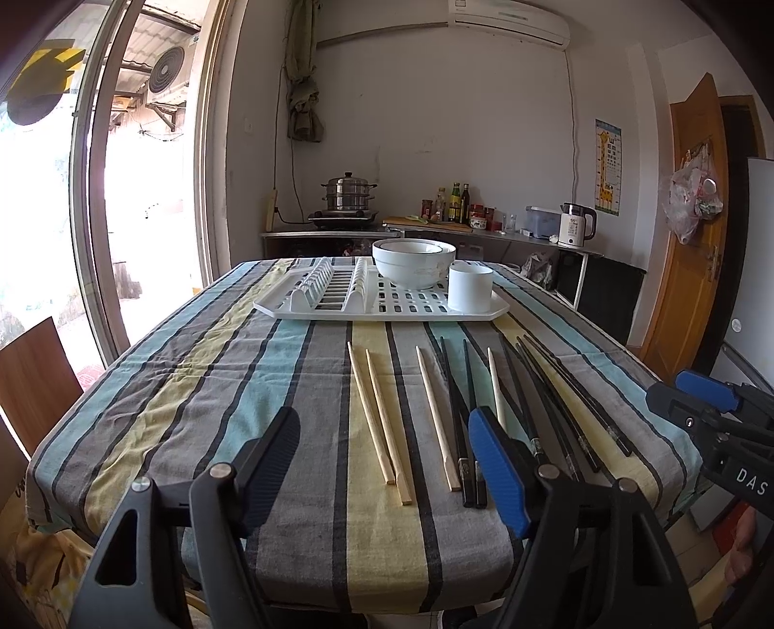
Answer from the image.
Along a one-metre shelf, which could you line up more of, end to end: the kettle seen at 573,234 or the white cylindrical holder seen at 468,280?
(A) the kettle (B) the white cylindrical holder
B
If an object sitting exactly at the photo's centre swapped places with the kettle seen at 573,234, which way would that object move, left or right?
(A) left (B) right
B
With a single light equally far from each, which of the white cylindrical holder seen at 468,280 or the kettle seen at 573,234 would shade a bigger patch of the surface behind it?
(A) the kettle (B) the white cylindrical holder
A
